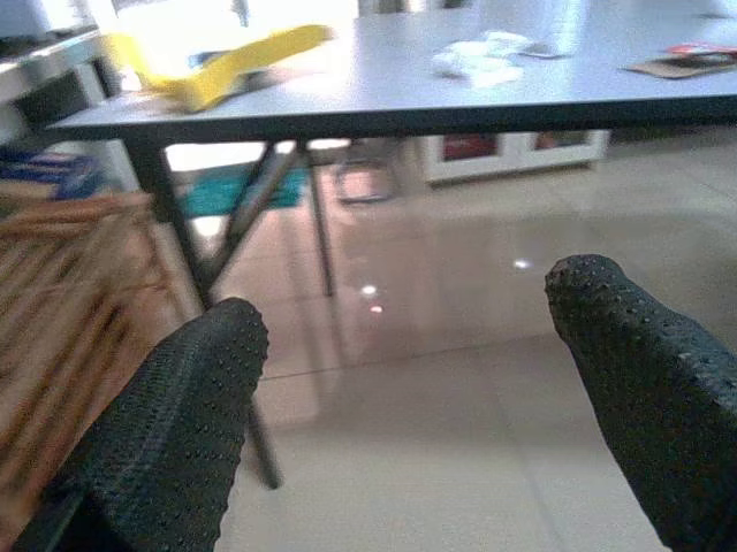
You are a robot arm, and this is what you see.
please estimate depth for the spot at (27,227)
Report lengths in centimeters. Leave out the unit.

81.4

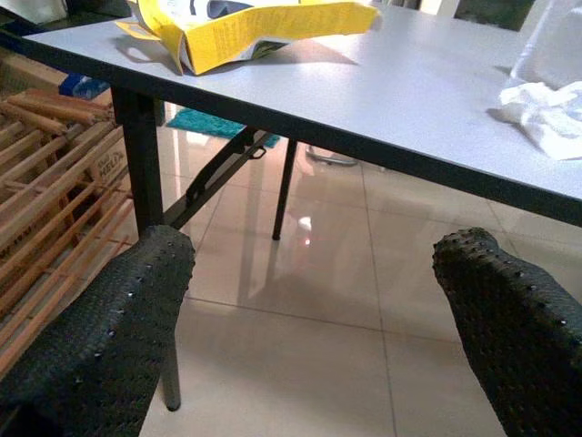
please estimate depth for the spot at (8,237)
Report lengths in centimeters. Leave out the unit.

46.0

